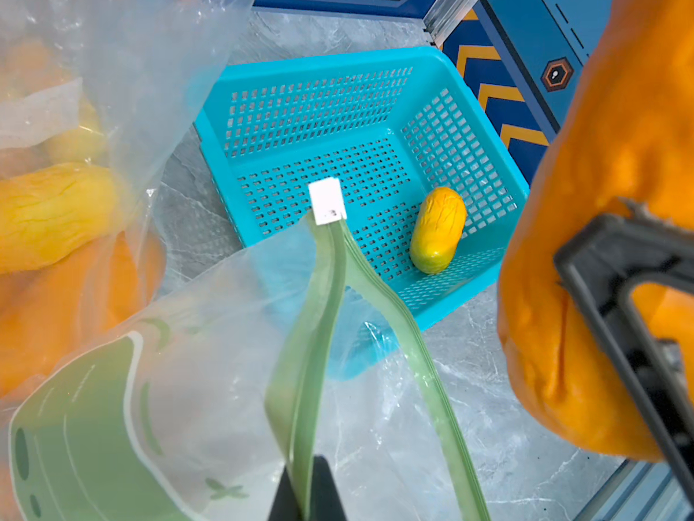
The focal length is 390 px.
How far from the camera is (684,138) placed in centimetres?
8.1

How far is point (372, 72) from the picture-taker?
0.442 m

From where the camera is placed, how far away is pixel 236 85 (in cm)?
33.4

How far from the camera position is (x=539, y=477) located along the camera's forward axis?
0.483 metres

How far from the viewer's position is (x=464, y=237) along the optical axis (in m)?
0.531

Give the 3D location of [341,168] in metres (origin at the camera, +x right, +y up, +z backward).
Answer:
(-0.010, 0.109, -0.492)

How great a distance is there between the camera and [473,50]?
735mm

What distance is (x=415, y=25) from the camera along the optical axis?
2.311 feet

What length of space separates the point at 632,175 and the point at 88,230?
0.886 feet

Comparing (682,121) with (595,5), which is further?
(595,5)

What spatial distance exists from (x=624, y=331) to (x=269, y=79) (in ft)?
1.104

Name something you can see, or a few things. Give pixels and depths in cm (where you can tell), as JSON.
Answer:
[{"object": "white slider", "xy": [326, 202]}, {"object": "teal perforated basket", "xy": [318, 61], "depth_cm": 38.5}, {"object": "small yellow-green mango", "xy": [437, 229], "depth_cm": 46.2}]

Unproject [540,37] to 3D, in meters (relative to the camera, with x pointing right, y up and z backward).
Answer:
(0.301, 0.330, -0.645)

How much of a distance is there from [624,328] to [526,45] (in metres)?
0.699

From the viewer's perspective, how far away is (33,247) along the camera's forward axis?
0.710 ft

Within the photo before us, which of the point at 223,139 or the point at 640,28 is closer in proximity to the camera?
the point at 640,28

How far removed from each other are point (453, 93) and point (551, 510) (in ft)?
1.569

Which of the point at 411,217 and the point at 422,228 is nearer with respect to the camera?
the point at 422,228
